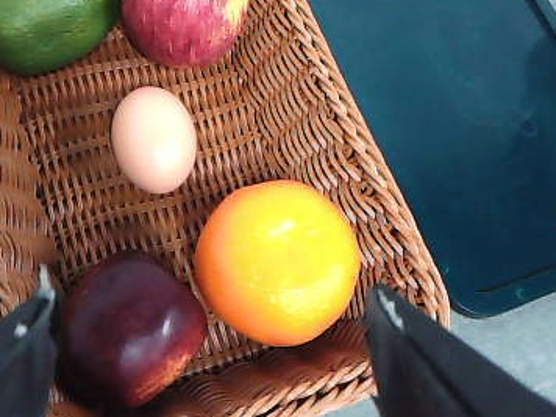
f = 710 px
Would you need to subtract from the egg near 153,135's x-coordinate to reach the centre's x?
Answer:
no
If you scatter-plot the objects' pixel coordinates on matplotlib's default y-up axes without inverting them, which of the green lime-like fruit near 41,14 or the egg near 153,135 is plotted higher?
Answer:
the egg
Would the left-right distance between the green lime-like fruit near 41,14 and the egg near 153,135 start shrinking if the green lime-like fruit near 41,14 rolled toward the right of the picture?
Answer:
yes
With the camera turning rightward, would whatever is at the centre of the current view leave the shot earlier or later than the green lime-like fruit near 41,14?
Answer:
later
